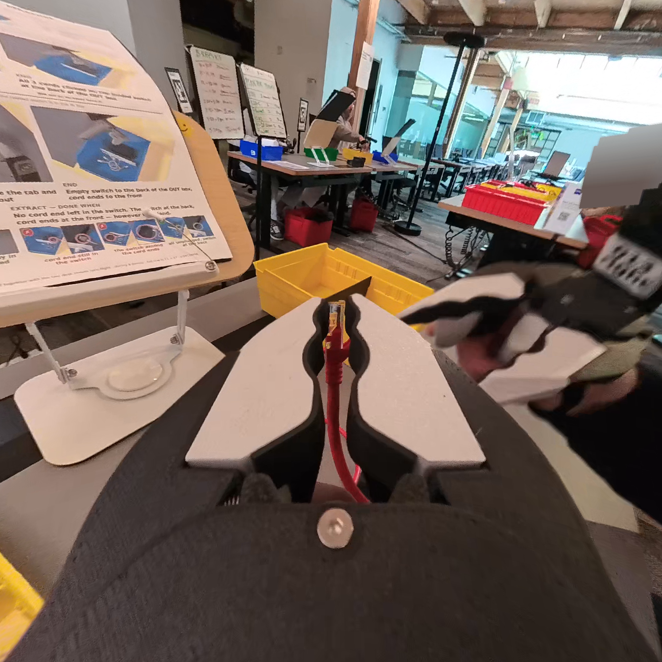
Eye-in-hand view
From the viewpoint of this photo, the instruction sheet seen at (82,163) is 31.2cm away.
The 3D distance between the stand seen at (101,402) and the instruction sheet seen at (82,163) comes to 27.8cm.
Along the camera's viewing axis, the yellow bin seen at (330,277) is 70.4cm out.
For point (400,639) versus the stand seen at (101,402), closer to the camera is point (400,639).
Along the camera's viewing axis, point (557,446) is 43.3cm out.
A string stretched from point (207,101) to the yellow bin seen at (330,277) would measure 119.8cm.
